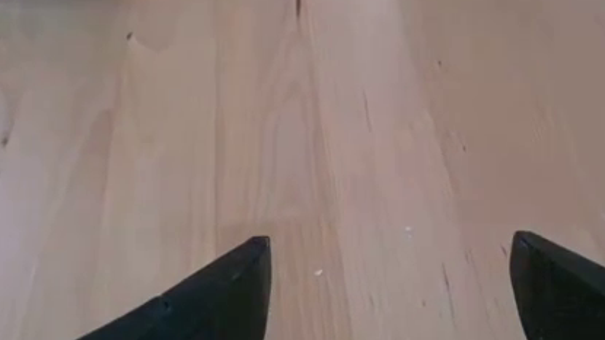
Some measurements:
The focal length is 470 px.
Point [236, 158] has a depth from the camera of 203mm.
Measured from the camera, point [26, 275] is 187mm away.
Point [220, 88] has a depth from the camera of 224mm.
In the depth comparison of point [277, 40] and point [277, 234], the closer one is point [277, 234].
